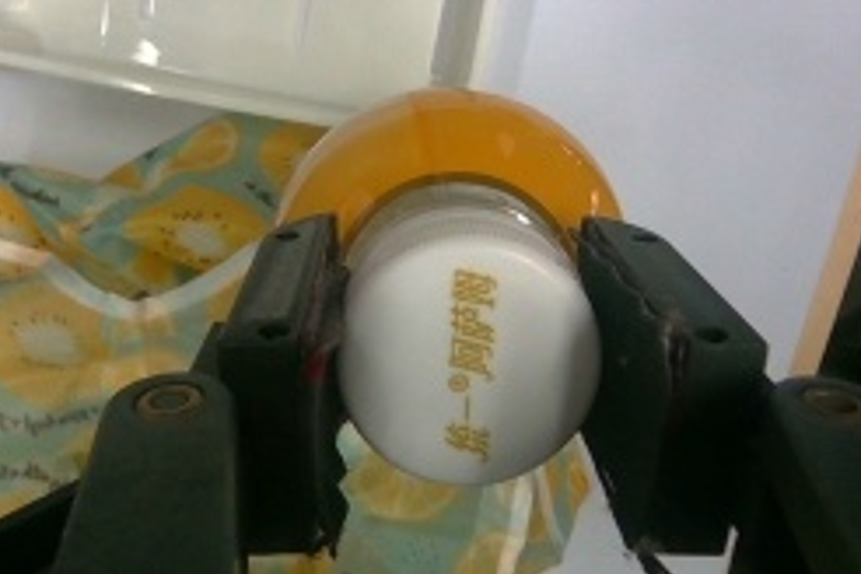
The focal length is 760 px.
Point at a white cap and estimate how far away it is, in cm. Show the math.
Pixel: (467, 372)
Edges: (344, 334), (596, 334)
Span in pixels = 596 - 344 = 252 px
True span ≈ 2.9 cm
Distance = focal length · true span / span in pixels = 760 · 2.9 / 252 = 8.7 cm
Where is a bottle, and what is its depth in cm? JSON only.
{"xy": [456, 183], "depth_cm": 11.8}
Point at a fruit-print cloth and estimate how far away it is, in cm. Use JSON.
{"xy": [36, 292], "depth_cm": 24.9}
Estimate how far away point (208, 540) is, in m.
0.056
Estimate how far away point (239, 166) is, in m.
0.281
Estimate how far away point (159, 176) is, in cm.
27.2
